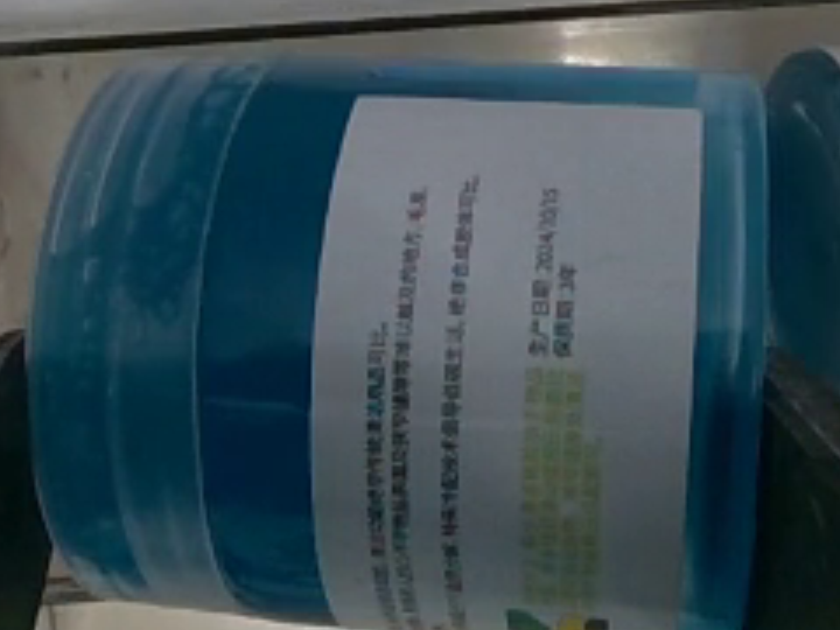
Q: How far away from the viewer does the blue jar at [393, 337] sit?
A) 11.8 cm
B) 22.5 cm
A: A) 11.8 cm
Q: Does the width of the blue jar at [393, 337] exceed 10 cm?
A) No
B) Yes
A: A) No
